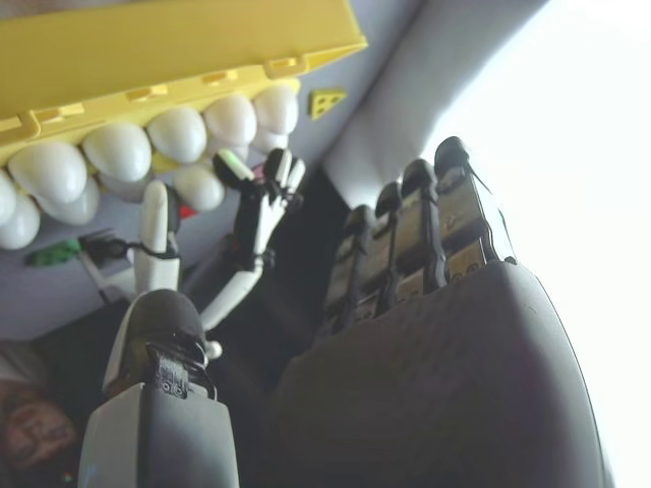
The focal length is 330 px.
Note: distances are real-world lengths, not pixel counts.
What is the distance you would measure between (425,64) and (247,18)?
0.27 metres

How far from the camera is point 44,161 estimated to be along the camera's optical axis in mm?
202

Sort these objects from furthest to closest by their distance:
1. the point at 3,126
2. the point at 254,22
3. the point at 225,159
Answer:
the point at 225,159 > the point at 254,22 > the point at 3,126

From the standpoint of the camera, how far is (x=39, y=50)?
0.13m

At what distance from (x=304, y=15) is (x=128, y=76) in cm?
10.7

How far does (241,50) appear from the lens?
0.18 metres

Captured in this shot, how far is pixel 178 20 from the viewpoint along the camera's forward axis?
0.16 metres

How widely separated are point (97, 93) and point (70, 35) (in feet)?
0.08

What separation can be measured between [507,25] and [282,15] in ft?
0.74

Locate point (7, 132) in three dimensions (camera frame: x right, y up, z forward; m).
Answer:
(-0.131, 0.049, 0.125)

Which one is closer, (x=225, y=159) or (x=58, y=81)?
(x=58, y=81)

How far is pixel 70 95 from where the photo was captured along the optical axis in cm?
13.5

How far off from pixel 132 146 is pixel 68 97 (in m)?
0.10

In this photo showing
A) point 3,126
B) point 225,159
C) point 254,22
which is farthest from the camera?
point 225,159

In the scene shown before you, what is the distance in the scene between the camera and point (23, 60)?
12.6 centimetres

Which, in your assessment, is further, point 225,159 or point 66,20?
point 225,159

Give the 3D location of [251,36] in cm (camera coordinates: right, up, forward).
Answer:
(-5.2, 12.0, 17.8)

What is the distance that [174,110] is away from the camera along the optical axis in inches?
9.60

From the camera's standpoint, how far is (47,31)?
0.13 meters

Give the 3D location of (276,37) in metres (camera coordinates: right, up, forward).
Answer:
(-0.040, 0.124, 0.186)

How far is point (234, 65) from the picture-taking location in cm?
17.4

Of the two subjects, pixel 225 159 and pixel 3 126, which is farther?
pixel 225 159

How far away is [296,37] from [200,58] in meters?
0.06
